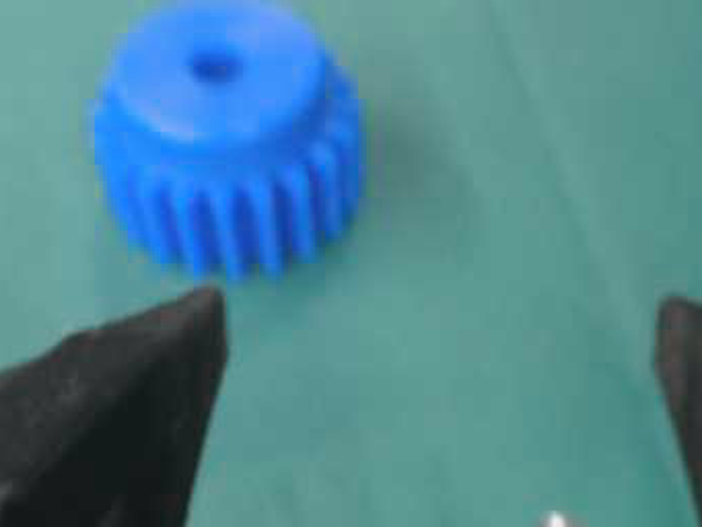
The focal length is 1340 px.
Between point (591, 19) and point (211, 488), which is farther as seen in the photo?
point (591, 19)

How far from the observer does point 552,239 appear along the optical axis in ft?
1.103

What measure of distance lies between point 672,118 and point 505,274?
0.074m

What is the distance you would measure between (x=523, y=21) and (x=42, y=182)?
0.473 feet

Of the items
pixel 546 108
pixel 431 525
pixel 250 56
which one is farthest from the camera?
pixel 546 108

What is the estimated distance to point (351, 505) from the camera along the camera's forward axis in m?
0.290

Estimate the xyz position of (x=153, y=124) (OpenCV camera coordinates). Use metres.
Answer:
(-0.045, -0.031, 0.308)

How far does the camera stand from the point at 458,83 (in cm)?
37.5

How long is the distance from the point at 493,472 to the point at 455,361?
0.031 m

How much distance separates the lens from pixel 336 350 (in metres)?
0.317

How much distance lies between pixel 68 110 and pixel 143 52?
60 mm

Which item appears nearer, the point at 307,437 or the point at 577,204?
the point at 307,437

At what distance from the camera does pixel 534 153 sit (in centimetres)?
35.6

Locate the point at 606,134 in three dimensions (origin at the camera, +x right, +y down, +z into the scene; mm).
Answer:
(69, -35, 360)

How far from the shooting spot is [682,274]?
327 millimetres

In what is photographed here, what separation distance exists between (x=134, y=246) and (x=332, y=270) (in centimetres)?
5.0

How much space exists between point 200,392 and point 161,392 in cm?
1.6

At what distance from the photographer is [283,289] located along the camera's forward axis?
33.0cm

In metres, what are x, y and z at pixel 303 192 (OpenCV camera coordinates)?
(-0.011, -0.017, 0.316)

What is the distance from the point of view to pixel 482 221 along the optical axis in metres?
0.341

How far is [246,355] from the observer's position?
0.317m

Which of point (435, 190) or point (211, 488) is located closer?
point (211, 488)

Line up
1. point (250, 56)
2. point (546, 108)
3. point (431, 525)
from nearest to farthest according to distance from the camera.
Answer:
point (431, 525) → point (250, 56) → point (546, 108)
